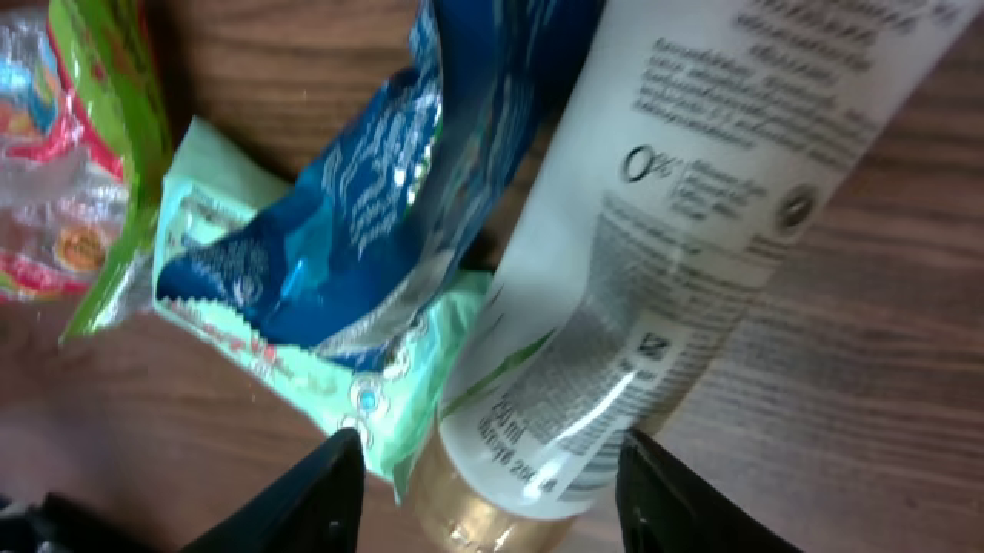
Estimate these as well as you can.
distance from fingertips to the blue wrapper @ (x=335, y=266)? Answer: 49 millimeters
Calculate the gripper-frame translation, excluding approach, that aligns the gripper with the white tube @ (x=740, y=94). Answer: 35 millimeters to the right, 65 millimeters up
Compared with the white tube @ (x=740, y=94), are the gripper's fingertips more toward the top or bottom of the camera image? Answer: bottom
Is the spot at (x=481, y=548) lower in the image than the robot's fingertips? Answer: yes
